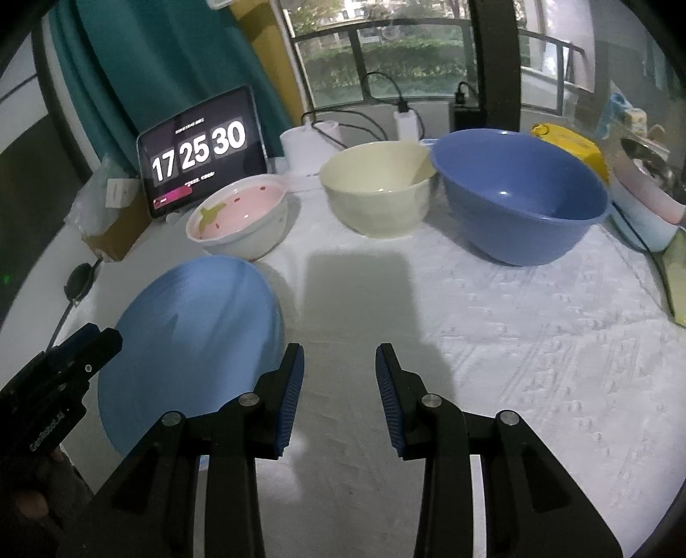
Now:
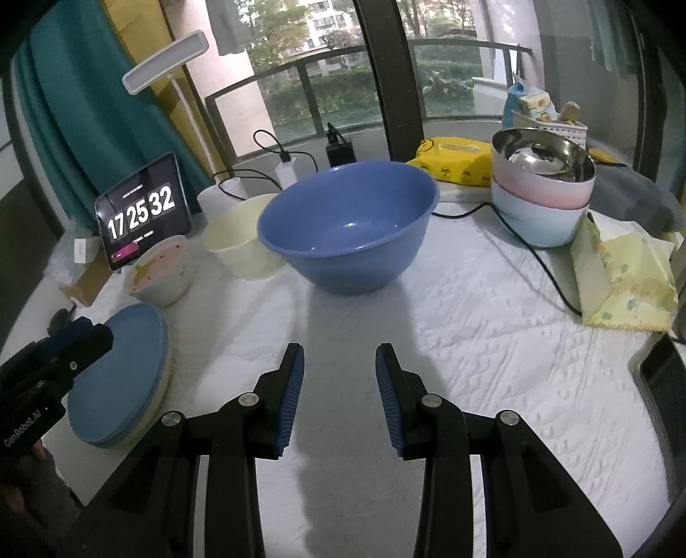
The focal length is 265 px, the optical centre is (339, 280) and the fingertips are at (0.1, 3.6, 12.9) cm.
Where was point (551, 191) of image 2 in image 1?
[664, 204]
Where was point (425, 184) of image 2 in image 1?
[590, 179]
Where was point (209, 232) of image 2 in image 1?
[323, 173]
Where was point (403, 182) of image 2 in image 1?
[562, 169]
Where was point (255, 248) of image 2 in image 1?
[416, 195]
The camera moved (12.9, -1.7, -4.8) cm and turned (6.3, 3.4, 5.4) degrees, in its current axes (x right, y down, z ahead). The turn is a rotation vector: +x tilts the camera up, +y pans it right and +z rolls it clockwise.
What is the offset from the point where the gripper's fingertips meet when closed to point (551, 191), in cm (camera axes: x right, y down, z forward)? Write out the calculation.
Match in image 1: (664, 204)
Lens distortion: too large to triangulate
Depth ≈ 15.9 cm
Right of the camera ≈ 17.8 cm
Down from the camera ≈ -7.4 cm
Offset = (right, down, depth) − fingertips = (17.8, -7.4, 15.9) − (0.1, 3.6, 12.9) = (17.7, -11.0, 3.0) cm
Between the fingers? no
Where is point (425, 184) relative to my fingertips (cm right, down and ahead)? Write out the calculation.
Match in image 1: (590, 179)
Lens distortion: too large to triangulate
Depth ≈ 21.9 cm
Right of the camera ≈ 7.8 cm
Down from the camera ≈ -8.6 cm
Offset = (right, down, depth) − fingertips = (7.8, -8.6, 21.9) − (0.1, 3.6, 12.9) = (7.7, -12.2, 9.0) cm
Between the fingers? no
